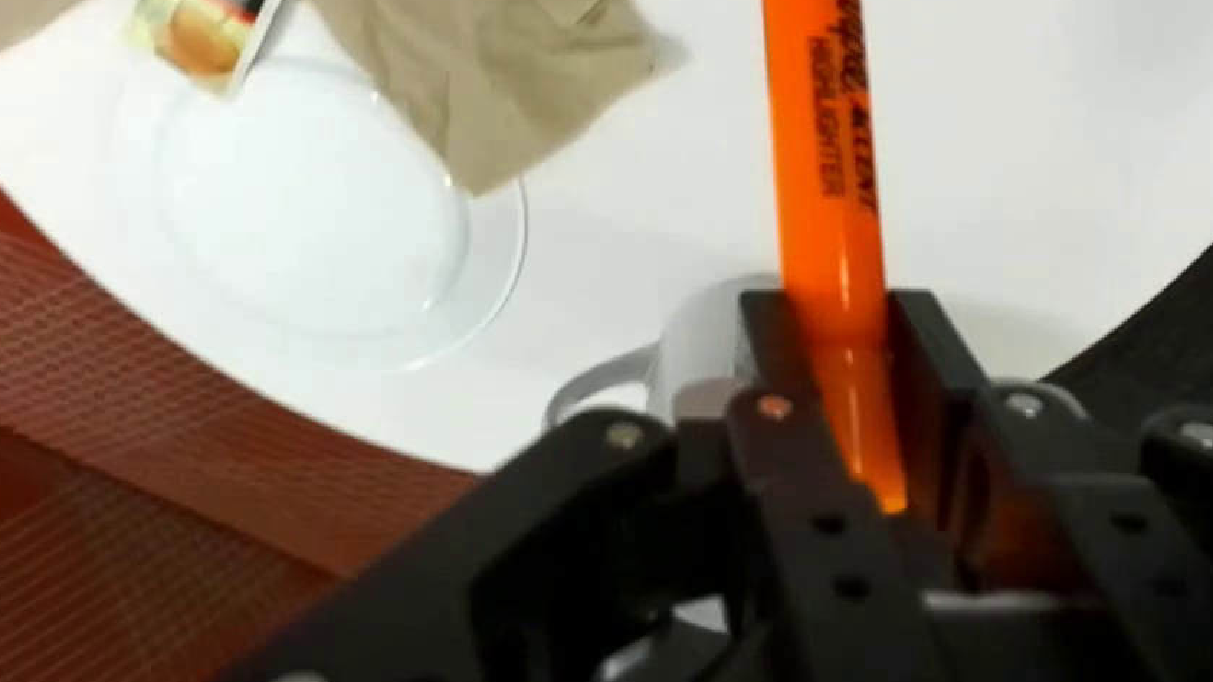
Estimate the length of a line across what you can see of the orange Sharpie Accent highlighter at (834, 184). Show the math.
Actual size ≈ 1.6 cm
Endpoints: (774, 190), (876, 180)
Size in the image = √((876 − 774)² + (190 − 180)²) = 102 px
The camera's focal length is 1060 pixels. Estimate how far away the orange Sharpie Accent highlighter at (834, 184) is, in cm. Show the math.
Distance = focal length × actual size / size in the image = 1060 × 1.6 / 102 = 16.6 cm
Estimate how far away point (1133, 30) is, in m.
0.40
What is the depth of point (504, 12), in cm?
40.6
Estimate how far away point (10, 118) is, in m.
0.46
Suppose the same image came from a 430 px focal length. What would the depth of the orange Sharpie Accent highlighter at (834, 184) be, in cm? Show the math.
Distance = focal length × actual size / size in the image = 430 × 1.6 / 102 = 6.7 cm
